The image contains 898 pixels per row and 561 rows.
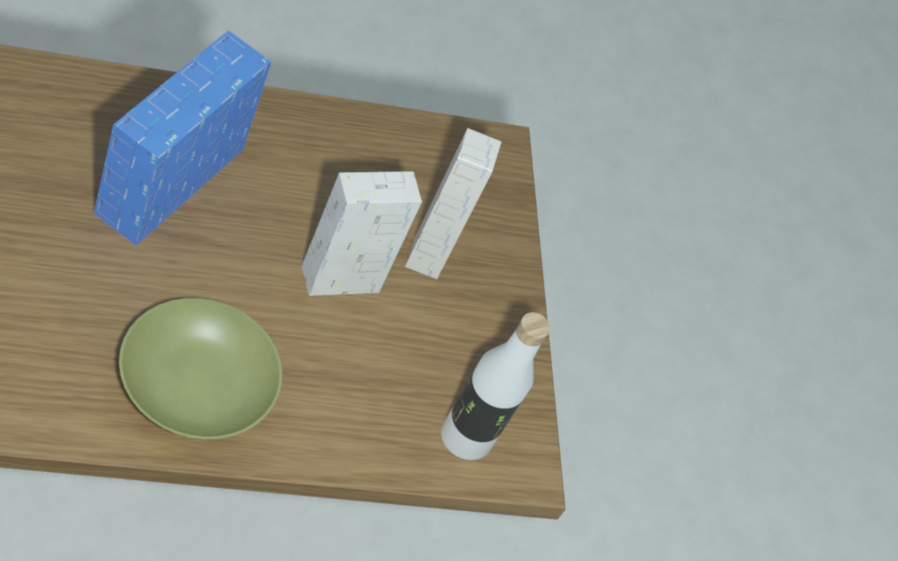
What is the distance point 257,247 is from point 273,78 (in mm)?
1182

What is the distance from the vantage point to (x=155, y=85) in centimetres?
206.8

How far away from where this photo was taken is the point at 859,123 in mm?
3502

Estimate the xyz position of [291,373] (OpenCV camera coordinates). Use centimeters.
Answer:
(-17.2, 10.2, 189.9)

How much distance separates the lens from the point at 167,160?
1835mm

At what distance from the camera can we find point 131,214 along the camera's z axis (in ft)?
6.231

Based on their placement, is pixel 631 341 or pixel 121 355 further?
pixel 631 341

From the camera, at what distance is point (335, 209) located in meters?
1.859

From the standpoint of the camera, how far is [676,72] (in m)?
3.428

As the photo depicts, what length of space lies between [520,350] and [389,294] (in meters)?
0.287

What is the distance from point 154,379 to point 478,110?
148.4 cm

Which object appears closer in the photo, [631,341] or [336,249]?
[336,249]

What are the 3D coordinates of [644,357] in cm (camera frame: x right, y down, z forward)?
(33.8, 13.4, 300.5)

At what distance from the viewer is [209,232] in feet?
6.469

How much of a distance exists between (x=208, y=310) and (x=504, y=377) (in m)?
0.338

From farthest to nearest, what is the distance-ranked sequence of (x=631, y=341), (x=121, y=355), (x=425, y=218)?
(x=631, y=341) → (x=425, y=218) → (x=121, y=355)

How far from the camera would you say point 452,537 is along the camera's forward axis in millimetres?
2697
